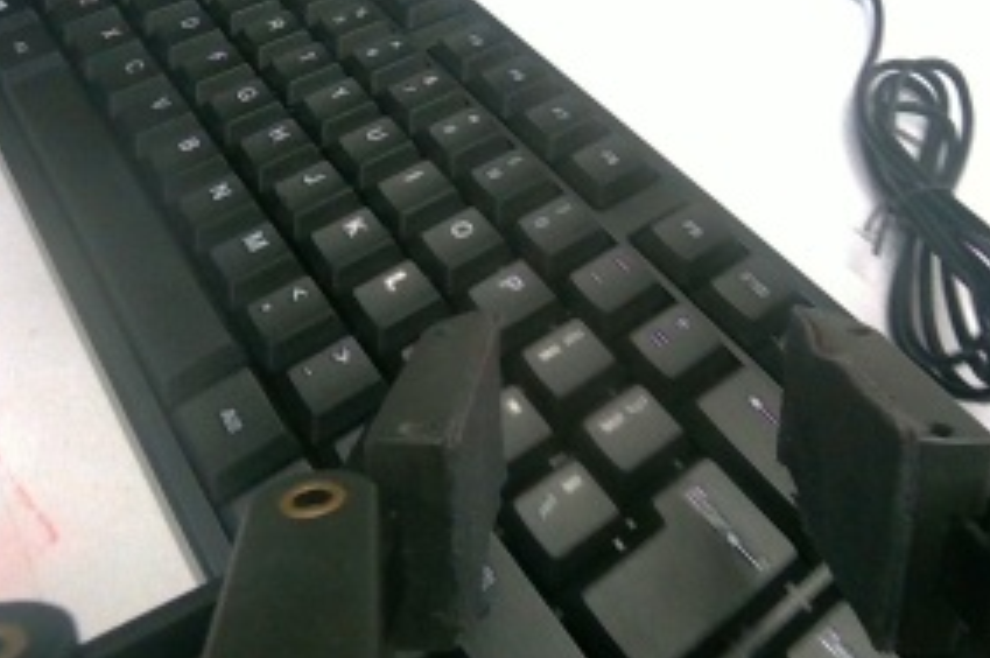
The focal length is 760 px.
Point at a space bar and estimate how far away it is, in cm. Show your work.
Position in the image: (187, 355)
Edge pixels: (86, 246), (151, 213)
Span in pixels = √((151 - 86)² + (246 - 213)²) = 73 px
Real span ≈ 1.5 cm
Distance from the camera = focal length · real span / span in pixels = 760 · 1.5 / 73 = 15.6 cm
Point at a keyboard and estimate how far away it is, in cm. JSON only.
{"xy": [316, 169], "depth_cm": 17.5}
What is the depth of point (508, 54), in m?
0.204
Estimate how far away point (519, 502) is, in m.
0.130
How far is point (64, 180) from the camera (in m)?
0.175
